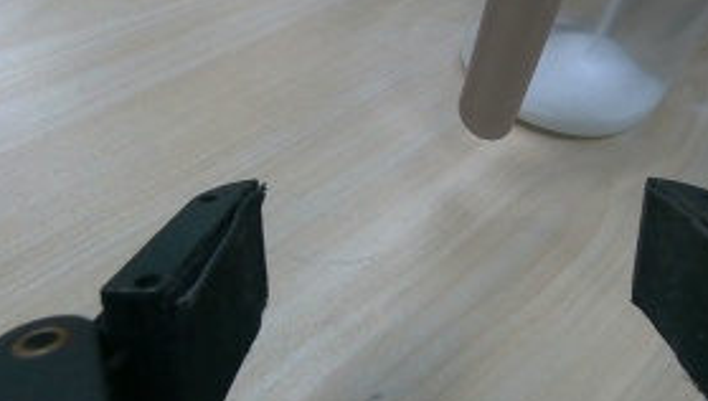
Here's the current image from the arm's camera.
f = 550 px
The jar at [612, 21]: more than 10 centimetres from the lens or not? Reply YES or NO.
YES
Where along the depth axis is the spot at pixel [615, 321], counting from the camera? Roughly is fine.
Looks like 15 centimetres.
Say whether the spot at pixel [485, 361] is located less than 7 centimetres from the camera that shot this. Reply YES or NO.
NO
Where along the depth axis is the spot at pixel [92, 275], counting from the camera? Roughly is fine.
Somewhere near 16 centimetres.
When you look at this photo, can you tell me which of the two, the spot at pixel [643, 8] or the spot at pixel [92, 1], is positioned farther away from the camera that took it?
It's the spot at pixel [92, 1].
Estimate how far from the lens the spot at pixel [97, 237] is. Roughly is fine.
About 17 centimetres.
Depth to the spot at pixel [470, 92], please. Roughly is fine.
The camera is 15 centimetres from the spot at pixel [470, 92].
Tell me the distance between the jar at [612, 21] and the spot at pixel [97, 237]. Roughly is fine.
My estimate is 16 centimetres.
